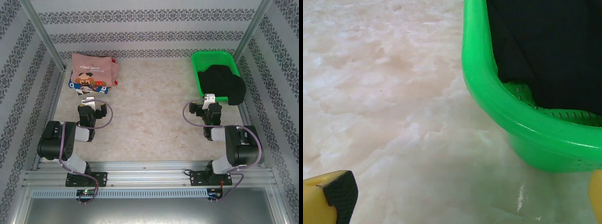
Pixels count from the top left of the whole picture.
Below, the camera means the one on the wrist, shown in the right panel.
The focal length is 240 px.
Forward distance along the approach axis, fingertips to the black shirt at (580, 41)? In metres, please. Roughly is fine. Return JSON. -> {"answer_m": 0.11}
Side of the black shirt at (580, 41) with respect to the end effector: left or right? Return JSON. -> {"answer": "right"}
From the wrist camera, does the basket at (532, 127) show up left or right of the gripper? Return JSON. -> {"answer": "right"}
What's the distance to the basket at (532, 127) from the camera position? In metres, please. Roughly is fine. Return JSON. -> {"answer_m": 0.10}
